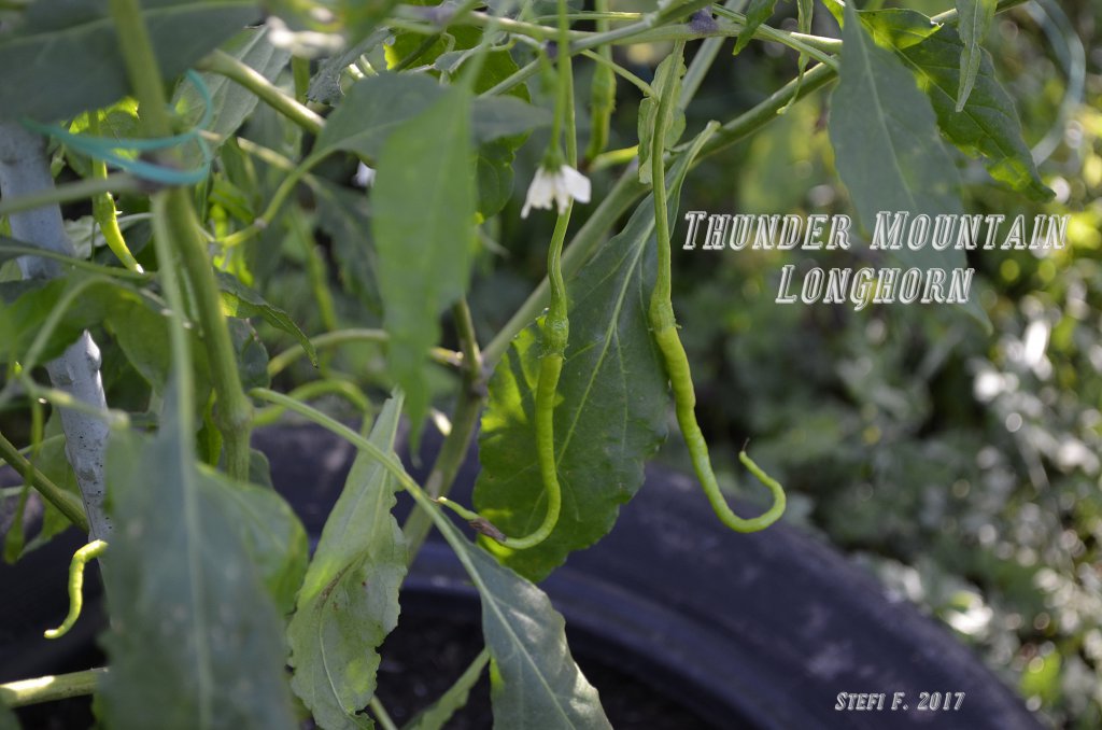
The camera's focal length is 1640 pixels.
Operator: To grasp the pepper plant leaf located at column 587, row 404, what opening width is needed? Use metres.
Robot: 0.055 m.
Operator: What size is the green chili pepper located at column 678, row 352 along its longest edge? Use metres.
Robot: 0.145 m.
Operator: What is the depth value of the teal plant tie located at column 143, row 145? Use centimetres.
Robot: 38.3 cm.
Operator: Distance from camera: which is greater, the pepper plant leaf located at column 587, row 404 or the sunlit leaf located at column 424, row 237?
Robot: The pepper plant leaf.
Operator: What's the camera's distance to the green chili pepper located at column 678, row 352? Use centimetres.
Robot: 48.8 cm.
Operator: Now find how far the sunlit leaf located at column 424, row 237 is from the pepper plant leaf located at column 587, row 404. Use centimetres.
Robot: 15.5 cm.
